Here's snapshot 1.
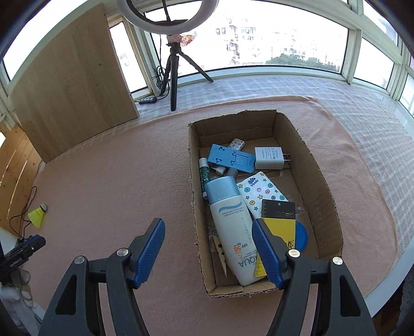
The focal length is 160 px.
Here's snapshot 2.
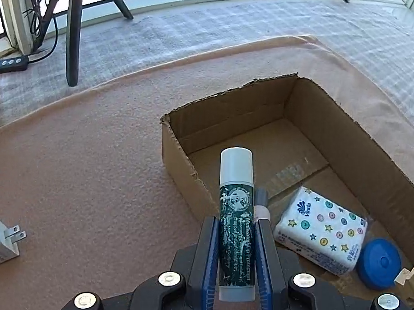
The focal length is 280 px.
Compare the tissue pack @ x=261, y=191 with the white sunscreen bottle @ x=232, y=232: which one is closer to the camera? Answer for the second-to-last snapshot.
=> That's the white sunscreen bottle.
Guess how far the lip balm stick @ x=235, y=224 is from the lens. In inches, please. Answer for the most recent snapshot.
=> 4.5 inches.
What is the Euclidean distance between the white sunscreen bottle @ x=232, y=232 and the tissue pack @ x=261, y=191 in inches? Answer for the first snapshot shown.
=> I get 2.8 inches.
